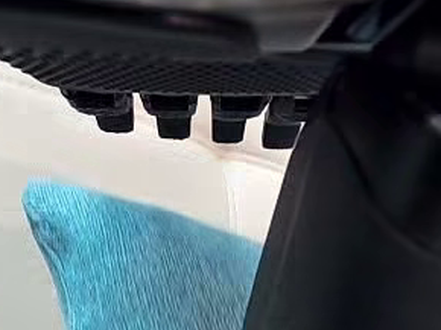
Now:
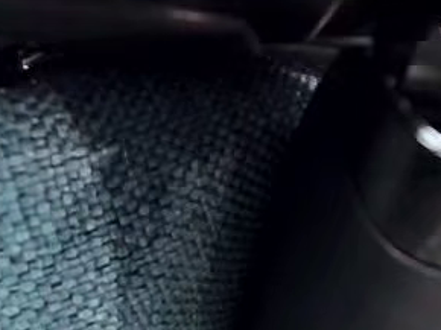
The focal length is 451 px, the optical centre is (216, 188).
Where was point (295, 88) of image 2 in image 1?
moved
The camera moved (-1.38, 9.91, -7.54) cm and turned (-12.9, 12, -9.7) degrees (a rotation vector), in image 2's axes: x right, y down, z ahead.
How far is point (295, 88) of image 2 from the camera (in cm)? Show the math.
Same point in image 1: it moved, so can't triangulate
Estimated depth ~ 6.4 cm
